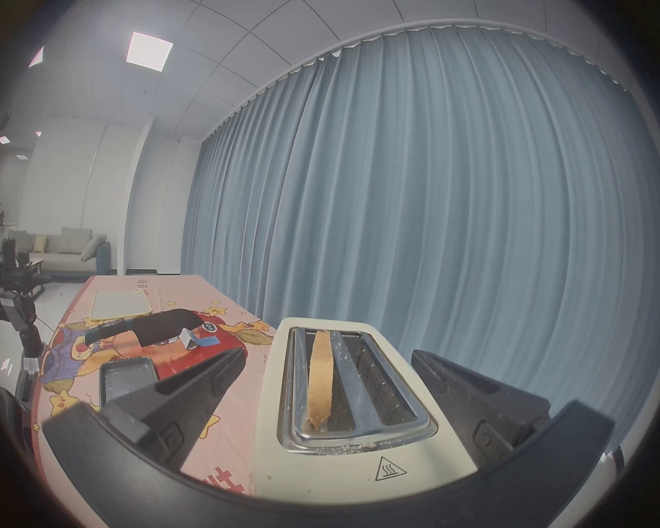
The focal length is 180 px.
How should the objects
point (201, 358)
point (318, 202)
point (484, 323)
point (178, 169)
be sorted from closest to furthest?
point (201, 358) → point (484, 323) → point (318, 202) → point (178, 169)

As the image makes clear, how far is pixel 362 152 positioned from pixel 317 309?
92.1 centimetres

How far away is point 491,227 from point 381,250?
0.490m

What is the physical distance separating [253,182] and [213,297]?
121.3 centimetres

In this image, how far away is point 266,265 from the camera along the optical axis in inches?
49.71

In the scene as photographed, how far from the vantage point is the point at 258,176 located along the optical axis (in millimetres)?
1398

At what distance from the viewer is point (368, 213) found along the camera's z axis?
84.9 centimetres

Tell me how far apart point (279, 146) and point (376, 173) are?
3.014 feet

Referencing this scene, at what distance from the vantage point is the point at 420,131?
27.72 inches

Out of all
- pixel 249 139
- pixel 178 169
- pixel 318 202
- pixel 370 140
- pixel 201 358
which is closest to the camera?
pixel 201 358

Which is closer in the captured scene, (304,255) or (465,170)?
(465,170)

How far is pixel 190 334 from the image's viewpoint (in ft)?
1.056

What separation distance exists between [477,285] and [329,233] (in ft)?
2.468

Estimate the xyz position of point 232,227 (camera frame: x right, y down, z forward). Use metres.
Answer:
(-0.987, -0.369, 1.648)

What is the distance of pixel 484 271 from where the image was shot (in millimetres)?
570

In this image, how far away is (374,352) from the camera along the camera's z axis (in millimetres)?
168

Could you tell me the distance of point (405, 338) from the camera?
29.50 inches

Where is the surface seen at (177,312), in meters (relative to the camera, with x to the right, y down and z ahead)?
(-0.345, 0.108, 0.319)

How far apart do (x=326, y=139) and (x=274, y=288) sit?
106.7 centimetres

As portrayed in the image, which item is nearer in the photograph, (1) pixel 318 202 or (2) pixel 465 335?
(2) pixel 465 335

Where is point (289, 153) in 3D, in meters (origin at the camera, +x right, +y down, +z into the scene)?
(-0.302, -0.824, 1.176)

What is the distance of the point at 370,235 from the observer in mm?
848

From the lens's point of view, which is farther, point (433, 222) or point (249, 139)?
point (249, 139)
